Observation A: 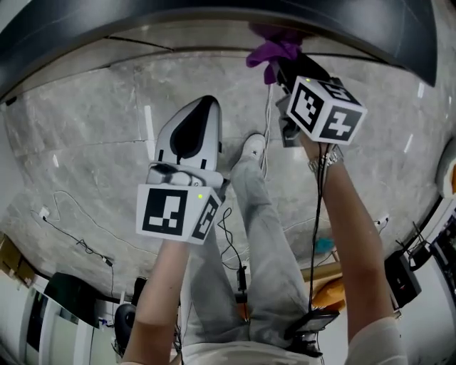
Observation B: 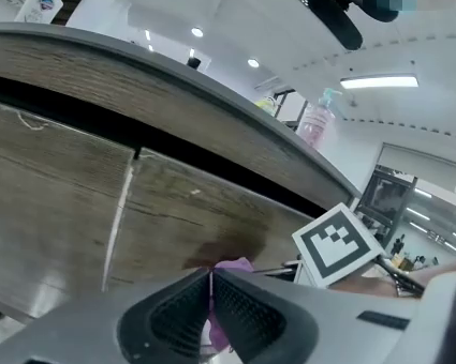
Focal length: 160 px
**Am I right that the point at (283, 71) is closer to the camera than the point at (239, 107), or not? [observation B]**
No.

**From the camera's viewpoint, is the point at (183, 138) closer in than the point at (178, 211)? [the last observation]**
Yes.

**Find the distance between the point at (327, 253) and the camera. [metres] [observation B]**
0.142 m.

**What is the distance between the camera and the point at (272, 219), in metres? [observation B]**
0.238 m.

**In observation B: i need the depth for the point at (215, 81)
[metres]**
0.143 m.

